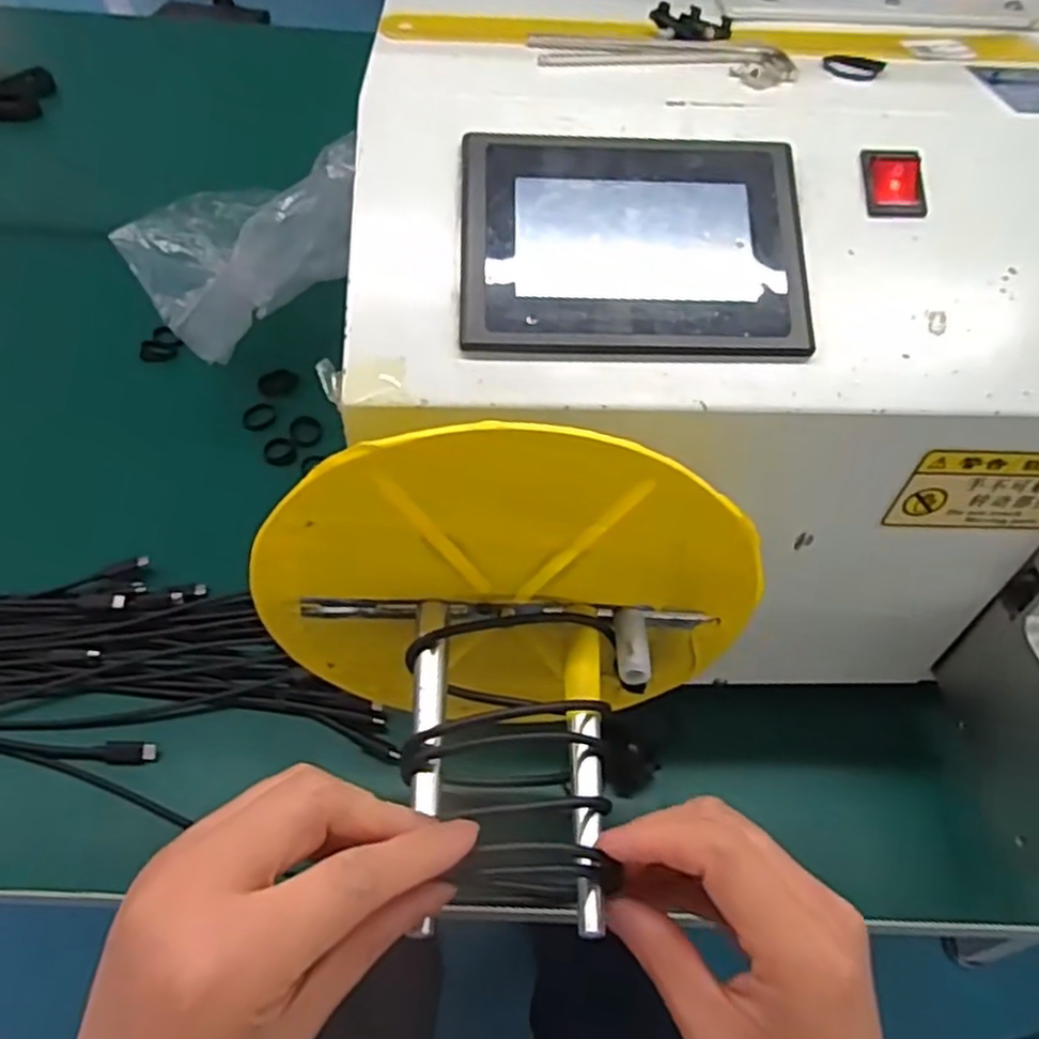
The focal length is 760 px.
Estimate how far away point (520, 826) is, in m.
0.27
